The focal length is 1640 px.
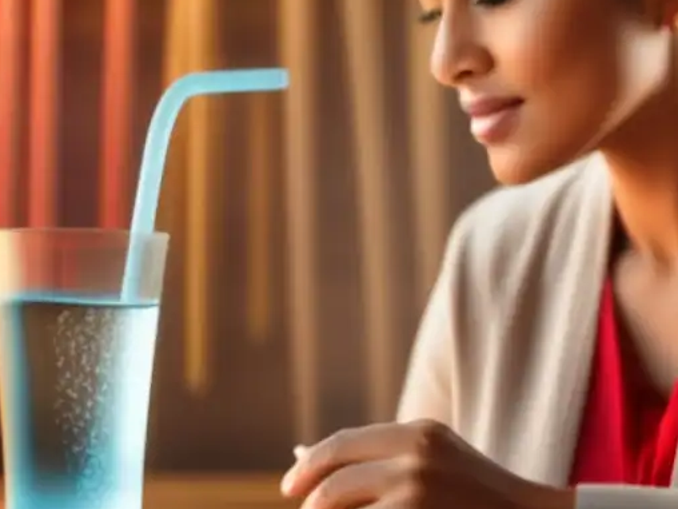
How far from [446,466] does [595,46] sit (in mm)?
431

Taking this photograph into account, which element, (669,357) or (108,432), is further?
(669,357)

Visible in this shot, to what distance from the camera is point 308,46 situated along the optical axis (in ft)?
6.54

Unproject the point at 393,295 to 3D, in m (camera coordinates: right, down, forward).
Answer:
(0.07, 0.05, 2.03)

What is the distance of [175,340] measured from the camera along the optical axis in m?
2.01

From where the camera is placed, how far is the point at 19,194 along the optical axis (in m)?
1.99

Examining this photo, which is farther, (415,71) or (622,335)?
(415,71)

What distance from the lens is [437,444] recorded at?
2.98 ft

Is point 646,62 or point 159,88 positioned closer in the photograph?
point 646,62

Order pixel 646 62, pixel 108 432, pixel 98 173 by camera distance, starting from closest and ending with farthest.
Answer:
pixel 108 432 < pixel 646 62 < pixel 98 173

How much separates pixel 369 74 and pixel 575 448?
80 centimetres

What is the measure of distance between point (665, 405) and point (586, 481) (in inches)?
3.5

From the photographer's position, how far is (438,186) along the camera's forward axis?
202cm

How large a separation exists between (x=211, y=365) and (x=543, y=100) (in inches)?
35.4

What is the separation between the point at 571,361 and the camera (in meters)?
1.33

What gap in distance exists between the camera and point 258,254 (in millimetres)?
2014

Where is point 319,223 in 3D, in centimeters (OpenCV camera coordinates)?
(-2, -4, 202)

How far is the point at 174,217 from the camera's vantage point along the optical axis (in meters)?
2.02

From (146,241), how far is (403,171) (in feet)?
3.68

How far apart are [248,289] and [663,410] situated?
0.80 m

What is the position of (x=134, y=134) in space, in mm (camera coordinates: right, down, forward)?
(-246, -145, 1992)

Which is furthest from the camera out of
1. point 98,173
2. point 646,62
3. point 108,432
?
point 98,173

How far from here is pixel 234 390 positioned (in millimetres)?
2015
